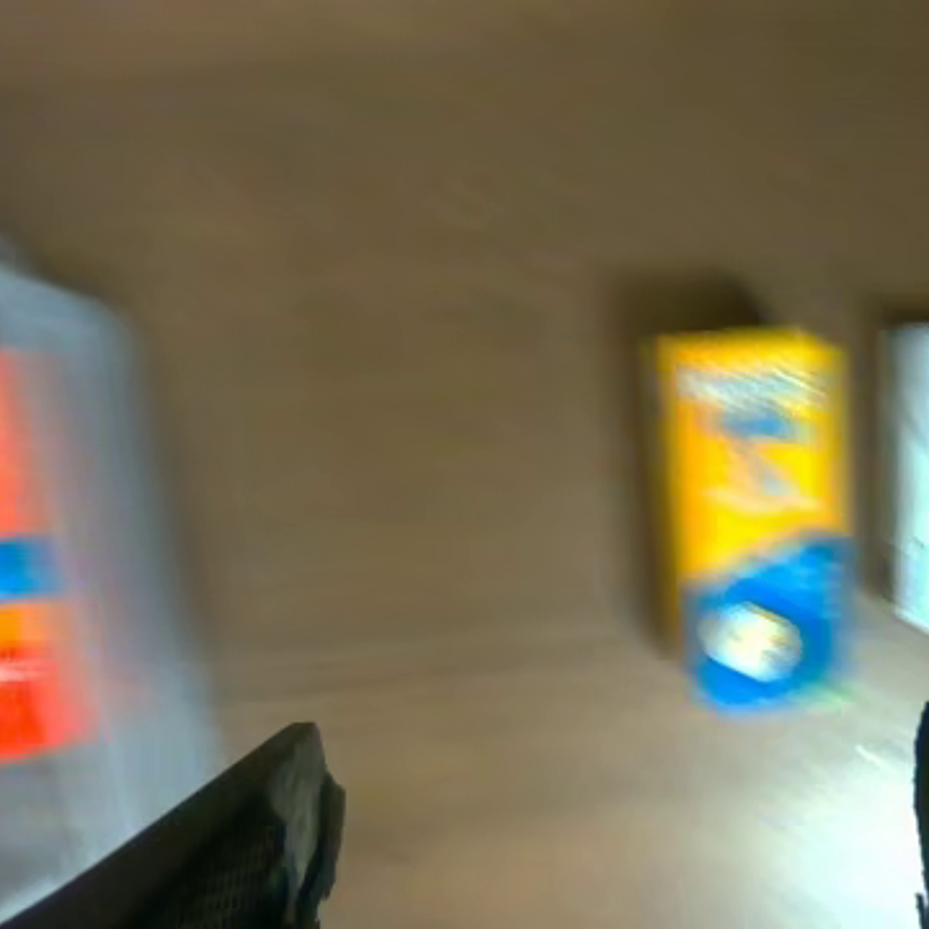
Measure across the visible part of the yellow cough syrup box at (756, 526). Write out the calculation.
Real size ≈ 14.4 cm
Edge pixels: (750, 328), (762, 705)
Size in the image = √((762 − 750)² + (705 − 328)²) = 377 px
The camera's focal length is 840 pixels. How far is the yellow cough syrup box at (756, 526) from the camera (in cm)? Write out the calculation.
Distance from the camera = focal length × real size ÷ size in the image = 840 × 14.4 ÷ 377 = 32.1 cm
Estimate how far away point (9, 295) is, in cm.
30.5
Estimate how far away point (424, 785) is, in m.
0.358
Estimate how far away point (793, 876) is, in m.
0.380
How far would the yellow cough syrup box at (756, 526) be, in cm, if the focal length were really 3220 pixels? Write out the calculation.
Distance from the camera = focal length × real size ÷ size in the image = 3220 × 14.4 ÷ 377 = 123.0 cm
